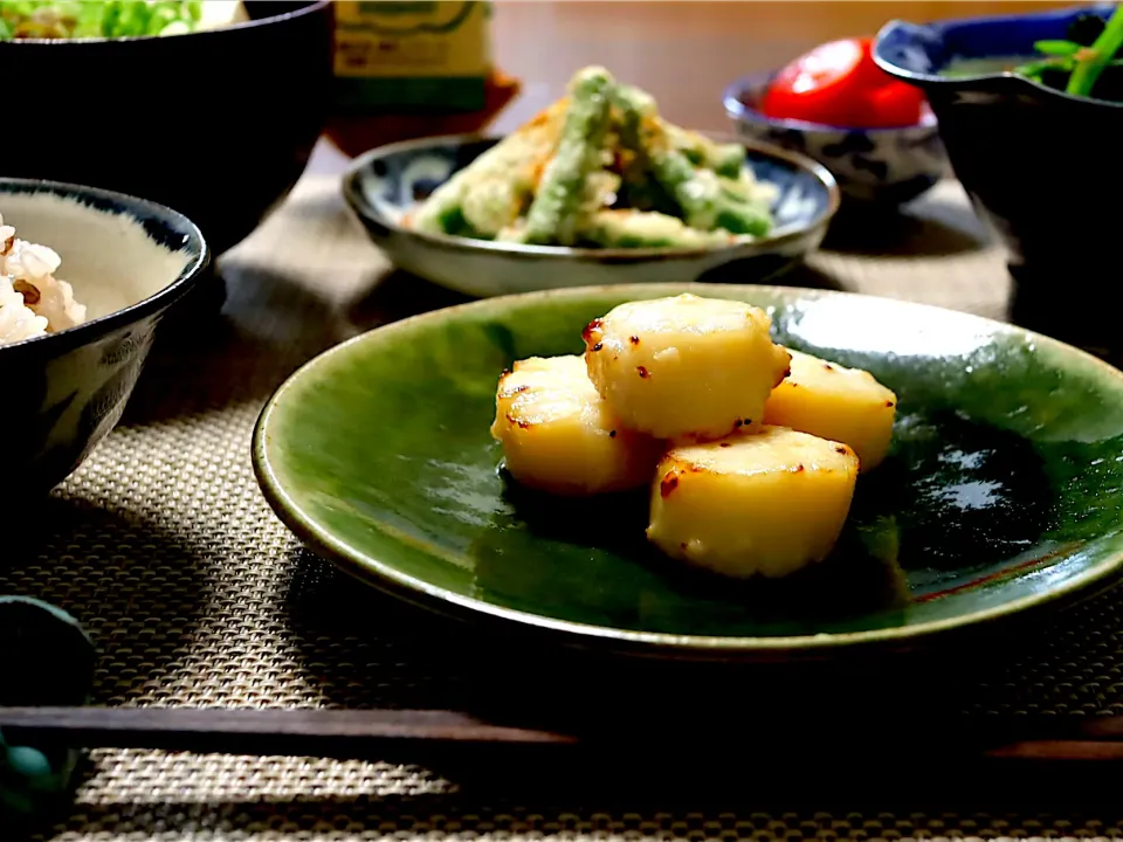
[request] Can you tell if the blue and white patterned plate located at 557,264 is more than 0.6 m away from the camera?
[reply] No.
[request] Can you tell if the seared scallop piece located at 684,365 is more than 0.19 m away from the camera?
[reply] Yes.
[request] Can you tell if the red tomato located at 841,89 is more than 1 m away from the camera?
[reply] No.
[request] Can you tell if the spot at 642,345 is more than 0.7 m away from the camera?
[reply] No.
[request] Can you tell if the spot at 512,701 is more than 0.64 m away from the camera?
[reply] No.
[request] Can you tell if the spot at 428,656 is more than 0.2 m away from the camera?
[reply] Yes.
